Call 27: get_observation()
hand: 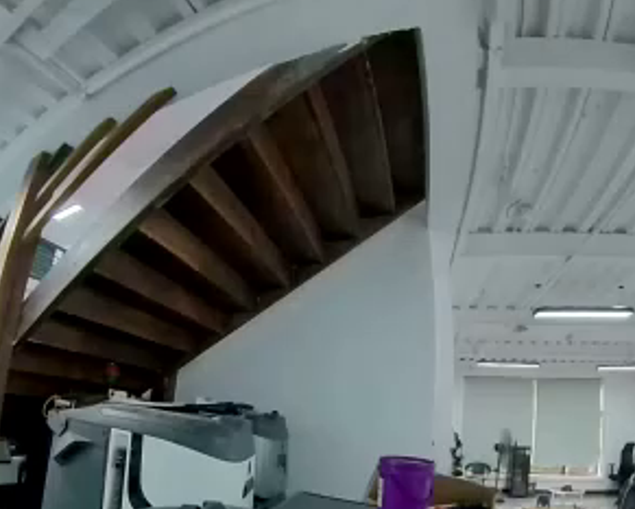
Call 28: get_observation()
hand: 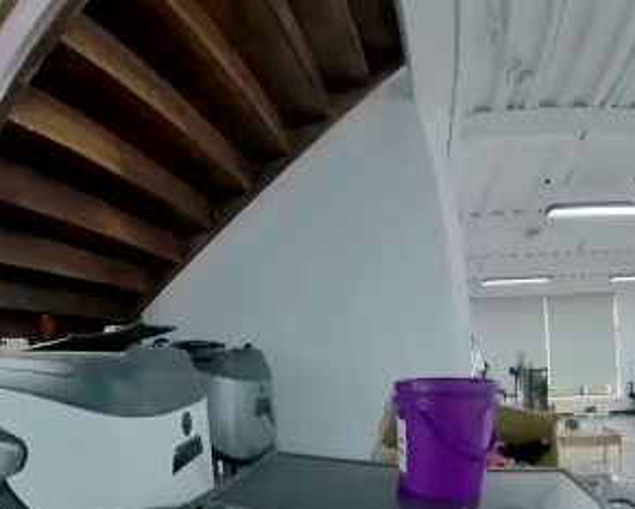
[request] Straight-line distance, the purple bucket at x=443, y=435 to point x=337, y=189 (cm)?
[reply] 148
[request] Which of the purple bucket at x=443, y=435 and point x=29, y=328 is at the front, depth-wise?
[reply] purple bucket at x=443, y=435
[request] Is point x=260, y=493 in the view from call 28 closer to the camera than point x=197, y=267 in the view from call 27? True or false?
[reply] True
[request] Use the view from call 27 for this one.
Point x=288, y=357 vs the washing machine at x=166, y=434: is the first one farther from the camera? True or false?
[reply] True
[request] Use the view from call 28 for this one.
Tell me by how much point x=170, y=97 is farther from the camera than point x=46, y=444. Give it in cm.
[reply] 86
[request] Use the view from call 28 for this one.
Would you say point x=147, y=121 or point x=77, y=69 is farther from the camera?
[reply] point x=147, y=121
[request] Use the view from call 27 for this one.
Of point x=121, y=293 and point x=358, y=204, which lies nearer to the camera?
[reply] point x=121, y=293
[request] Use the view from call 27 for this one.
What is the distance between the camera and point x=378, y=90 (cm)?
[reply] 167
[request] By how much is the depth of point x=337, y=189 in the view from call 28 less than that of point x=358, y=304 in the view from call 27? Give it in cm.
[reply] 40
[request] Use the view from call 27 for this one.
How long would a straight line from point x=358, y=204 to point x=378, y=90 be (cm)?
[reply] 77
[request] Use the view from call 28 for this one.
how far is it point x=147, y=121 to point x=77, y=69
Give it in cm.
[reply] 34
